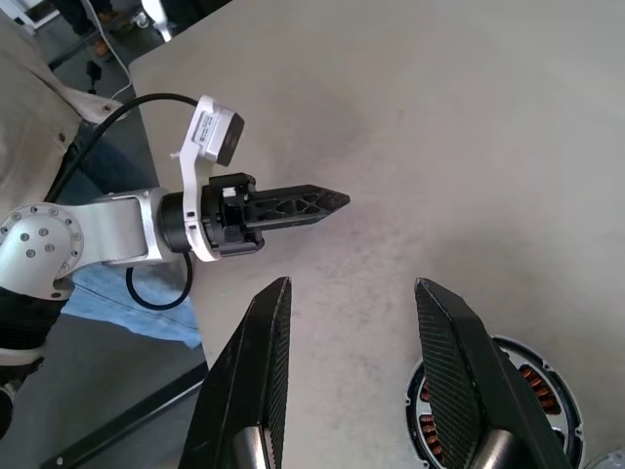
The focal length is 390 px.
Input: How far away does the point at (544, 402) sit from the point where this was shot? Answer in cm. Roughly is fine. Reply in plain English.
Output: From where the picture was taken, the point at (544, 402) is about 20 cm away.
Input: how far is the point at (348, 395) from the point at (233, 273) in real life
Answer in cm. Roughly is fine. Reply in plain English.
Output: The actual distance between the point at (233, 273) and the point at (348, 395) is close to 15 cm.
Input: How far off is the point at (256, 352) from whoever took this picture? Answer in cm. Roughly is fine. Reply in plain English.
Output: The point at (256, 352) lies at roughly 7 cm from the camera.
